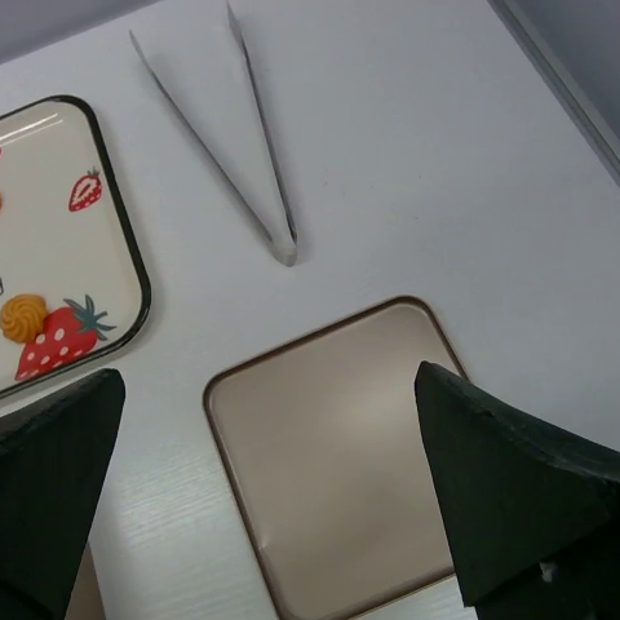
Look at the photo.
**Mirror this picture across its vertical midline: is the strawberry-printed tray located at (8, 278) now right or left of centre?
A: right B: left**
A

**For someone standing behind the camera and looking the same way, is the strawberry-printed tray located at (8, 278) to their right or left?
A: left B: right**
A

